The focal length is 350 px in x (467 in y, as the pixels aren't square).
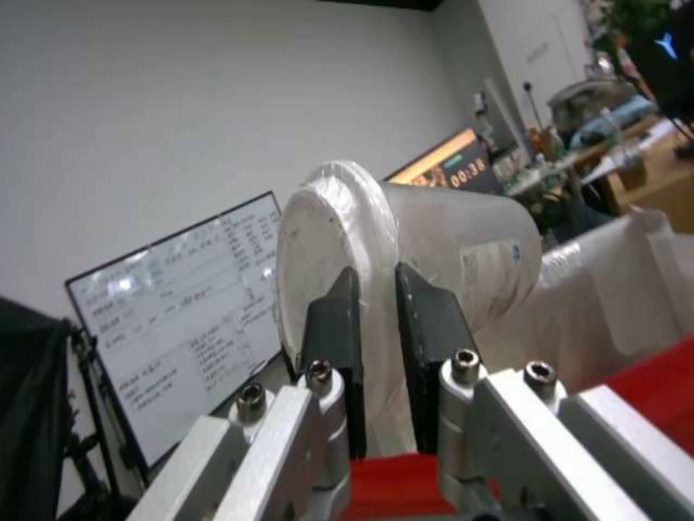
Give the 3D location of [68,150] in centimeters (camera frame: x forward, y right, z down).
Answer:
(199.8, -160.5, -49.4)

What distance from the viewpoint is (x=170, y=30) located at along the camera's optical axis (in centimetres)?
250.5

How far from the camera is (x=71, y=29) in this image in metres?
2.10

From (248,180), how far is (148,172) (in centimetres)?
71.6

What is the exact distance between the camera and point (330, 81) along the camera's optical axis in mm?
3549

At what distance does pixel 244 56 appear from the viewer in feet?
9.52

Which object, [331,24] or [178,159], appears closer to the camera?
[178,159]

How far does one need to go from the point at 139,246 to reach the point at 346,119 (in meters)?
2.21

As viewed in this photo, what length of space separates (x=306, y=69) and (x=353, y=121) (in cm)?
63.9

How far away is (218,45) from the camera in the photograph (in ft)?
9.02

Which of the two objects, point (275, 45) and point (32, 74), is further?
point (275, 45)

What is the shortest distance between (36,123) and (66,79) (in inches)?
10.52

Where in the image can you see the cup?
(463, 239)

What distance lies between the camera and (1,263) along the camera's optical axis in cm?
174.2

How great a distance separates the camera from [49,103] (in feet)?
6.47

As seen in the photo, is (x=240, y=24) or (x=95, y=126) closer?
(x=95, y=126)

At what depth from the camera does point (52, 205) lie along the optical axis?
1.91m

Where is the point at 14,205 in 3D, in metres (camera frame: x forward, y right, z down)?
(1.806, -1.734, -0.229)
